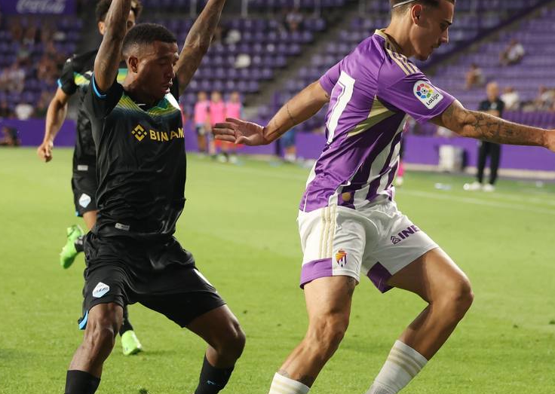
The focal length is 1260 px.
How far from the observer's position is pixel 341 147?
19.7ft

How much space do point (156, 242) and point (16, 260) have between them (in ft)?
27.3

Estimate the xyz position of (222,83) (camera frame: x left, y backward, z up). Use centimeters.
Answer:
(208, -4805, 431)

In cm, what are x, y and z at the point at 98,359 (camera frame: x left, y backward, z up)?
(81, -568, -73)

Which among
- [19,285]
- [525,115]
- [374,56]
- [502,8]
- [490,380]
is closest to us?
[374,56]

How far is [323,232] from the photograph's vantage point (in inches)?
232

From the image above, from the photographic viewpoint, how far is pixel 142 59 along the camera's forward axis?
19.1ft

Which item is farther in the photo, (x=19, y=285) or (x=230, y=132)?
(x=19, y=285)

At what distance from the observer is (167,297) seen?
5940mm

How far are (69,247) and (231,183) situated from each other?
1914cm

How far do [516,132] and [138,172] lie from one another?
1.77m

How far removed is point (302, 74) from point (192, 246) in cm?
3185

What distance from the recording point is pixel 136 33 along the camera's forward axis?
19.2 ft

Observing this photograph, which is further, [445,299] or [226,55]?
[226,55]

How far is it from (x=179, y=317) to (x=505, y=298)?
6.18 m

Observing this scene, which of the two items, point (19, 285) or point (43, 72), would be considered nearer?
point (19, 285)

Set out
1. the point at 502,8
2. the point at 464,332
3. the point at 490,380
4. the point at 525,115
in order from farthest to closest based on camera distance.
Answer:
the point at 502,8
the point at 525,115
the point at 464,332
the point at 490,380

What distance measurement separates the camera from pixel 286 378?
5.61 metres

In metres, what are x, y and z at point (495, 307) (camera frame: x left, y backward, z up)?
(-1.93, -11.10, -0.98)

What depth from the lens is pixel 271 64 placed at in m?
48.1

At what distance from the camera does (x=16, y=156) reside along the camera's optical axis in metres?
39.6

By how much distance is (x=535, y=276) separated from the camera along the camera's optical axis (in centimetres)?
1333

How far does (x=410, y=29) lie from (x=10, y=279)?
737 centimetres
